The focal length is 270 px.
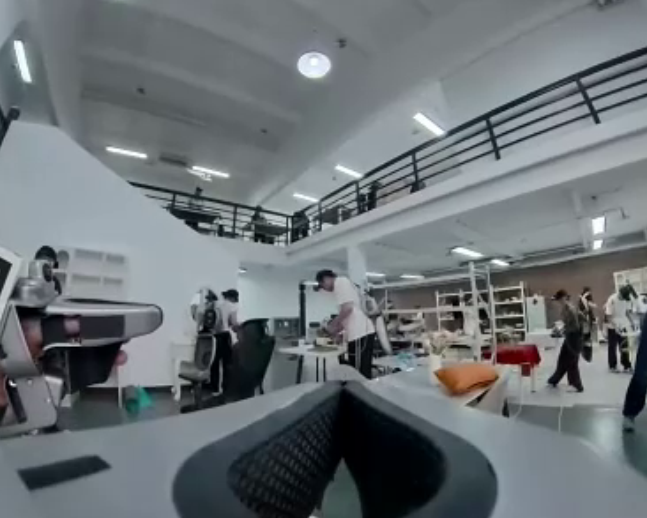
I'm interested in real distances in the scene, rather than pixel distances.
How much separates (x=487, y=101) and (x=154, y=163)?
8858 mm

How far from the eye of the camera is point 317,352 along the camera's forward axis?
2.82 metres

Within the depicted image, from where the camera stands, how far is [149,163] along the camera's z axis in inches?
293.28

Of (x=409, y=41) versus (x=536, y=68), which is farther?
(x=409, y=41)

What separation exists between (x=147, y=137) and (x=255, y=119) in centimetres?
317.5

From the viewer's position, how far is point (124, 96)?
16.140ft

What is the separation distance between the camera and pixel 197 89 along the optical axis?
5.10 metres

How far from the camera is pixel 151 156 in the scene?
7176 millimetres

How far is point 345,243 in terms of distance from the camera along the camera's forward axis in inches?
190.90

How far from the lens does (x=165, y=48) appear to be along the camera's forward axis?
4.00 meters

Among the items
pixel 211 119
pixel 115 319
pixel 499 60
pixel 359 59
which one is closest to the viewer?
pixel 115 319

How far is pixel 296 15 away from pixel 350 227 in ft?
12.79

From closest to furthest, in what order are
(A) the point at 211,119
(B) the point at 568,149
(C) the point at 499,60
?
(B) the point at 568,149, (C) the point at 499,60, (A) the point at 211,119

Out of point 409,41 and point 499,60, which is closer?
point 499,60

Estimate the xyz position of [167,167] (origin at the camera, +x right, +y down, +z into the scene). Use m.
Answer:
(-5.032, -2.887, 7.748)

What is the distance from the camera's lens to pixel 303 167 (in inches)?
251.04

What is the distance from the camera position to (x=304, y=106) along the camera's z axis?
5.80m

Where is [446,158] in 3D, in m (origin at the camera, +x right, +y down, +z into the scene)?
(1.740, -1.448, 3.433)

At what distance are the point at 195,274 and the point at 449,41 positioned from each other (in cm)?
553.8

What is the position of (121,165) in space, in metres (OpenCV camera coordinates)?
(-6.572, -2.949, 7.357)

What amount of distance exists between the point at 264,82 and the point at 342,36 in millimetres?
1930

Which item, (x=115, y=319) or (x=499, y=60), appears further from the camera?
(x=499, y=60)

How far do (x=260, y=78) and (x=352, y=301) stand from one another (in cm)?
509.9
